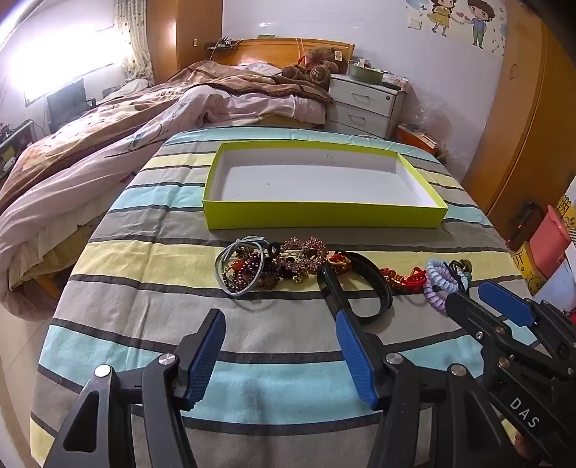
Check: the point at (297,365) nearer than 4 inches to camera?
nope
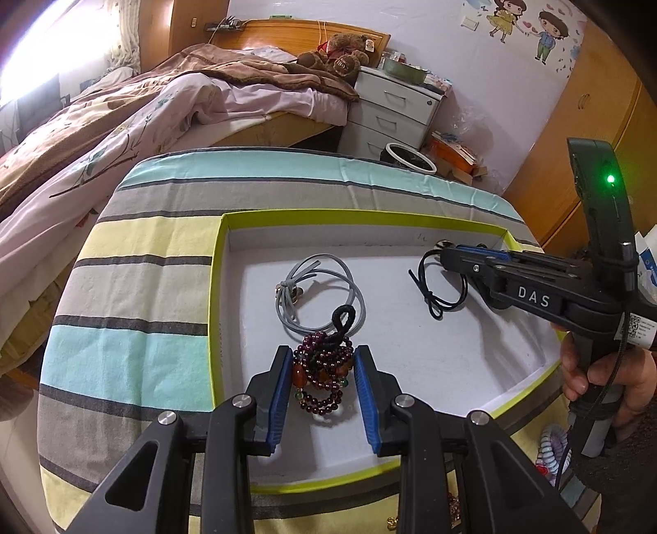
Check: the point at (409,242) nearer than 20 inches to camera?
yep
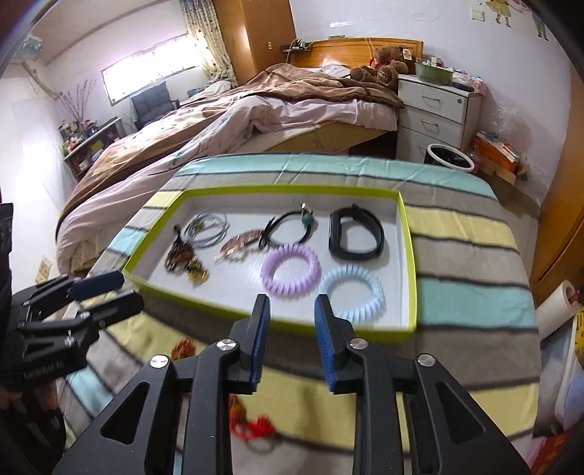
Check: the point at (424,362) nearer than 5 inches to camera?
yep
